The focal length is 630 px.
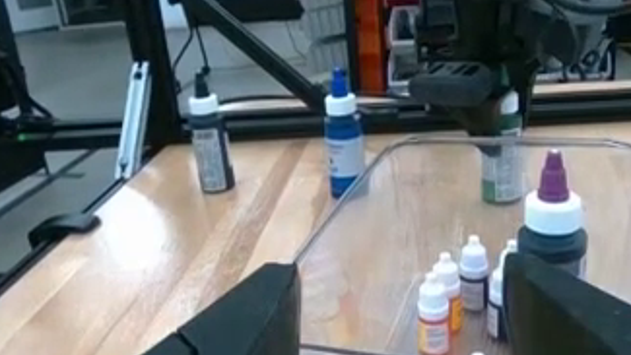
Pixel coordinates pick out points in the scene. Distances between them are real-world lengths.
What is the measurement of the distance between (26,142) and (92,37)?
354.4cm

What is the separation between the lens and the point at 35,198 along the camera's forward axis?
2.960 meters

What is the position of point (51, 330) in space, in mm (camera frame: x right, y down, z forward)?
(-179, 104, 436)

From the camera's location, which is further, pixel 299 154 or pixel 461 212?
pixel 299 154

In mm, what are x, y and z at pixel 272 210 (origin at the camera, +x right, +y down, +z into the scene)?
(-38, 30, 583)

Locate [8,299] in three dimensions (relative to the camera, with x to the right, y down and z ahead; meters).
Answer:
(-0.230, 0.092, 0.483)

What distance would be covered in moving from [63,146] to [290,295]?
0.835 m

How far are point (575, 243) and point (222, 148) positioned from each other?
0.383 metres

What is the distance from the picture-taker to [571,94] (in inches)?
31.10

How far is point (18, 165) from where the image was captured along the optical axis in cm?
302.7

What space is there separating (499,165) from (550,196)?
0.212ft

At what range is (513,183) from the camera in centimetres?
39.4

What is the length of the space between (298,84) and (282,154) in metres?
0.090

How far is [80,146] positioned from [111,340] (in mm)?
486

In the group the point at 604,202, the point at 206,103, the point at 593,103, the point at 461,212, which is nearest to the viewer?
the point at 604,202

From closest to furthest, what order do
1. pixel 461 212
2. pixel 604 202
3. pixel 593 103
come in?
pixel 604 202
pixel 461 212
pixel 593 103

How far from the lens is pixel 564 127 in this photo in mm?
722

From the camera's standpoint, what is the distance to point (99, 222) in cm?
59.8

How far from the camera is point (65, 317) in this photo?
450 mm

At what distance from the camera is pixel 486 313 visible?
39.4 centimetres

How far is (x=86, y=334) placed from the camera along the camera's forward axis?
42.6cm

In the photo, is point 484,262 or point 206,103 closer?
point 484,262

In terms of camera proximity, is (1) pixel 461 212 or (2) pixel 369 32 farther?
(2) pixel 369 32
